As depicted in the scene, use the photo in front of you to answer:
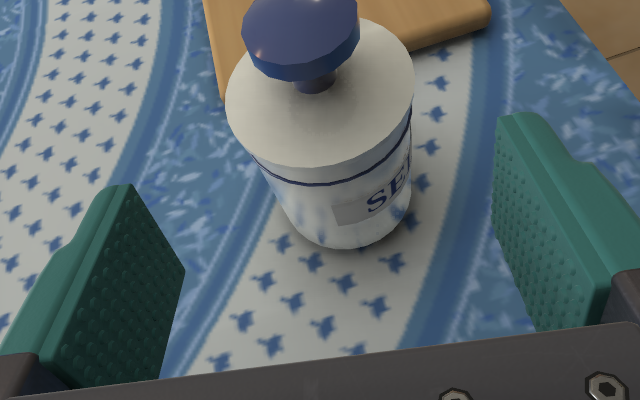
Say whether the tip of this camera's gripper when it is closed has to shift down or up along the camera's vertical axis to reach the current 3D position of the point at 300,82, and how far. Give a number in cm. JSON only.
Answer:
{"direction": "up", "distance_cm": 4.4}

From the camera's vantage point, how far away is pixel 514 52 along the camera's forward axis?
0.947 ft

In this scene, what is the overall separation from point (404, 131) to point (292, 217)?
0.077 meters

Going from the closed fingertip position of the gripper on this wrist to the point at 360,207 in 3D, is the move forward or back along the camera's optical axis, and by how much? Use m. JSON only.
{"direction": "forward", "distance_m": 0.073}

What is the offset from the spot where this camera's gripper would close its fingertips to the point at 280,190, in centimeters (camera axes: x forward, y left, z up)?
(7.2, 1.7, 0.5)

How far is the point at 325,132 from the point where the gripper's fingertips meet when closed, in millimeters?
46

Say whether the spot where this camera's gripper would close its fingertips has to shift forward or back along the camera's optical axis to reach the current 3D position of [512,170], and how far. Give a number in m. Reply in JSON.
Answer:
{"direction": "back", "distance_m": 0.026}

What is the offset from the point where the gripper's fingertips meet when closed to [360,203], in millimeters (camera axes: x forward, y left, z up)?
(69, -17, -1)

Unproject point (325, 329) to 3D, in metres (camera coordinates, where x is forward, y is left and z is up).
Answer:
(0.233, -0.003, -0.065)

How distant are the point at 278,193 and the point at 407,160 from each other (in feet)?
0.196

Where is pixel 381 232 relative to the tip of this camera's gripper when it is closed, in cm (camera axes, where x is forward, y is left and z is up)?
(10.7, -3.1, -1.6)

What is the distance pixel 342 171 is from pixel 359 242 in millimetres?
73

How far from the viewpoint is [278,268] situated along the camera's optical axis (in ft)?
0.829

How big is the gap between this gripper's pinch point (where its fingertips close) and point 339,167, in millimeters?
44

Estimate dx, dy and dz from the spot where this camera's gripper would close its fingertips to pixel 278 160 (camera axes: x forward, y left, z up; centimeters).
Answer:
(3.9, 1.5, 1.5)

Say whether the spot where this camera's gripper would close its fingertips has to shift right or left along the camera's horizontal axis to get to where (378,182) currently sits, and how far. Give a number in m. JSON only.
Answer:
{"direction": "right", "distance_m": 0.024}

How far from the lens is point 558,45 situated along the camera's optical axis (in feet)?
0.935

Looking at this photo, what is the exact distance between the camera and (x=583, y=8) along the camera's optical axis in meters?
1.247

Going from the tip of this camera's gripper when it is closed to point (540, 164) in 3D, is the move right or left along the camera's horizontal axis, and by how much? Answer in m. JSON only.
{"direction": "right", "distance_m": 0.046}

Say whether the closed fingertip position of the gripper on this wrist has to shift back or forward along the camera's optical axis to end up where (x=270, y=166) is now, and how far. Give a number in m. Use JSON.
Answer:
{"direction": "forward", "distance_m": 0.051}
